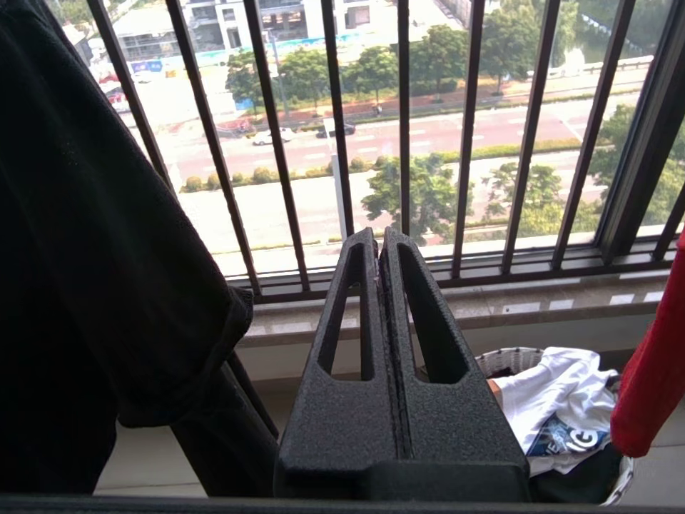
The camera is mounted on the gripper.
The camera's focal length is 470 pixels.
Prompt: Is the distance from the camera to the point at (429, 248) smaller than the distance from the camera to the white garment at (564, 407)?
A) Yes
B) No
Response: B) No

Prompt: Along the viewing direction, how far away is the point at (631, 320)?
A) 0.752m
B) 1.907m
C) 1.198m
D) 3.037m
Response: C) 1.198m

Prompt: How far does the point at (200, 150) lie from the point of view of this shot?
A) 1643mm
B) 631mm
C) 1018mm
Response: C) 1018mm

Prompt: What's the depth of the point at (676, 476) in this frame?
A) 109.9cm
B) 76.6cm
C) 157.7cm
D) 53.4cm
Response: A) 109.9cm

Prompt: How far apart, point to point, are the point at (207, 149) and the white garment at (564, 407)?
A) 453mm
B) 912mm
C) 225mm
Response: B) 912mm

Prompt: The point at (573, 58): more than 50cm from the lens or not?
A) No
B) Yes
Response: B) Yes

